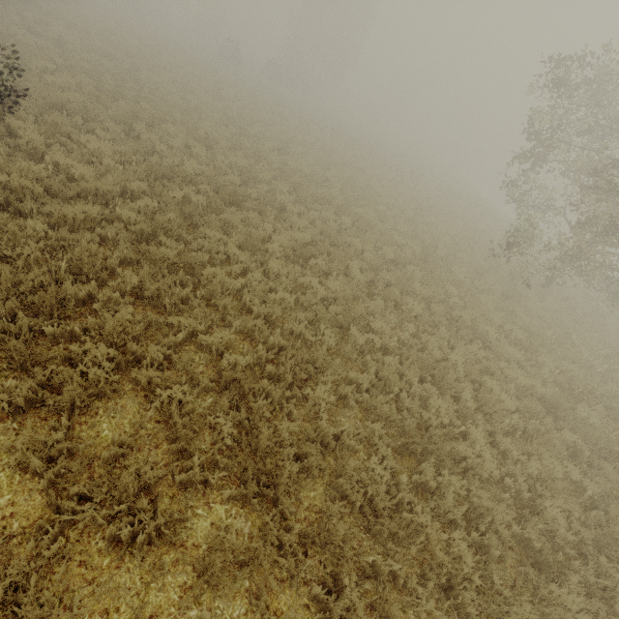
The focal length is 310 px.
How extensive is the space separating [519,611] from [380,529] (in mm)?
1875

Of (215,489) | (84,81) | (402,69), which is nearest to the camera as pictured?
(215,489)

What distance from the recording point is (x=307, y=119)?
28.0m

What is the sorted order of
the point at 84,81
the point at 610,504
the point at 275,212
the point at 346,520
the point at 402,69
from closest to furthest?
the point at 346,520, the point at 610,504, the point at 275,212, the point at 84,81, the point at 402,69

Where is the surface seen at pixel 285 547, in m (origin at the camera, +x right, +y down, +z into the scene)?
(-0.29, 2.90, 3.76)

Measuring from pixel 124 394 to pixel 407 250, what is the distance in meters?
11.4

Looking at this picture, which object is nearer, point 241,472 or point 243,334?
point 241,472

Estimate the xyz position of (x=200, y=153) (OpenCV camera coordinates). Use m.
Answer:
(-4.03, -5.79, 11.47)

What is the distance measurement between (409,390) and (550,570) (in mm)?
3397

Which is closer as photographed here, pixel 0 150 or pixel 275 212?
pixel 0 150

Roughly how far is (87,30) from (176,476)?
97.5ft

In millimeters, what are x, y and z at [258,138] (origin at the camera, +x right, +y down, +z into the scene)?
(-2871, -9652, 17500)

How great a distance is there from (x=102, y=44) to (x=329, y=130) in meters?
17.4

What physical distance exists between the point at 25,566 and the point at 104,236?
583 cm

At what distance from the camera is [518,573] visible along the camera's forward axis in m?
4.82

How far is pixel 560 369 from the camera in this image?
10.3 metres

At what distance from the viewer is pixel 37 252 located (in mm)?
5129

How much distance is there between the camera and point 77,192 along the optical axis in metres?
7.34

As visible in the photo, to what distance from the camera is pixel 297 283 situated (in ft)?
26.3

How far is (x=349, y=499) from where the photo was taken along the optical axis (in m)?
4.50

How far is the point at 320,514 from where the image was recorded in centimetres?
436

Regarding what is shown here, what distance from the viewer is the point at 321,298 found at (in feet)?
27.6
